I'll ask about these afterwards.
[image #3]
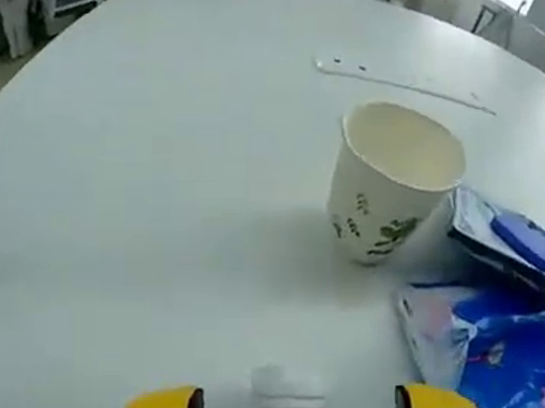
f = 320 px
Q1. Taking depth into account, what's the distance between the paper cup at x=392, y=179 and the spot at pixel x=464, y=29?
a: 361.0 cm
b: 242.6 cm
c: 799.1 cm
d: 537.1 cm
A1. a

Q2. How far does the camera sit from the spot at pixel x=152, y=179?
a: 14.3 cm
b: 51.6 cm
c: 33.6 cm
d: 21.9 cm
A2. d

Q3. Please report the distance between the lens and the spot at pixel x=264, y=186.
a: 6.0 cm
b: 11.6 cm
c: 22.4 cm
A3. c

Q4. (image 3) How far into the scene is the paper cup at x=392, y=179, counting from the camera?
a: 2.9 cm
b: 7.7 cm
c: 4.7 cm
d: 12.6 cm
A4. d

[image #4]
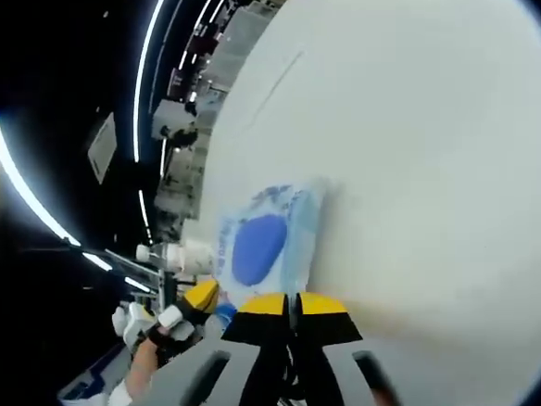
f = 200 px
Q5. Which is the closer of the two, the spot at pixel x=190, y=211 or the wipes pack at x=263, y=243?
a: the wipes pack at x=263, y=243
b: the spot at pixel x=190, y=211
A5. a

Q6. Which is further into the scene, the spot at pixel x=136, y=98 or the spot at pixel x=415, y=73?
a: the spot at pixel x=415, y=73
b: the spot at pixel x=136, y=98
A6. b

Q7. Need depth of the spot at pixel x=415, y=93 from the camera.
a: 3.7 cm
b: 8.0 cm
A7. b

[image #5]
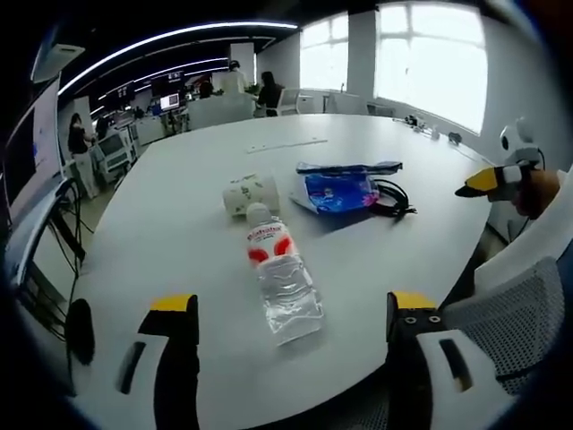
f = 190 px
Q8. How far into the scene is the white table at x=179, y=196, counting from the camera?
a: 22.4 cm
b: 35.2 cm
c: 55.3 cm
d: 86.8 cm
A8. b

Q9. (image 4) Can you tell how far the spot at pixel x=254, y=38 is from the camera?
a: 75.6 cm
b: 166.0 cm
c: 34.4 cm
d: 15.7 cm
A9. a

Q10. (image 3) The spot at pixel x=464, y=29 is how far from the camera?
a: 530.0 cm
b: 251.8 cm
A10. b

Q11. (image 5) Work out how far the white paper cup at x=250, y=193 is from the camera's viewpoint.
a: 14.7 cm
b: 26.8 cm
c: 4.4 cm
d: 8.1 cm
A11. b

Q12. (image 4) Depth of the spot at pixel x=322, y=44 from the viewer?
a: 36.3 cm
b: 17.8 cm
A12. b

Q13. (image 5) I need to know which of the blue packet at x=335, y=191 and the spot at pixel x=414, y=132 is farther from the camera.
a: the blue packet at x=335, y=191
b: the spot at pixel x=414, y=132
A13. b

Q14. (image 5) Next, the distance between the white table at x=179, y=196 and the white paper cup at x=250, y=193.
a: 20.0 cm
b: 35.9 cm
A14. a

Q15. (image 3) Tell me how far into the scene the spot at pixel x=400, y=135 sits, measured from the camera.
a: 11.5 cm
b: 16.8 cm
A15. b

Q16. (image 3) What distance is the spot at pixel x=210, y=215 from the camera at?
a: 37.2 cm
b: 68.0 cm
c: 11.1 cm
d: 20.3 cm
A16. d

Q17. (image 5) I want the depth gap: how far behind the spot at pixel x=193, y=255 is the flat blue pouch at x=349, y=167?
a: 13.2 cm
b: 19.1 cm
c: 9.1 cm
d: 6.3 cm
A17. c

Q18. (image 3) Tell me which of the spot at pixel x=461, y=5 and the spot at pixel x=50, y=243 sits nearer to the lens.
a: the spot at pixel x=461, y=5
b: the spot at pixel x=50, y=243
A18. b

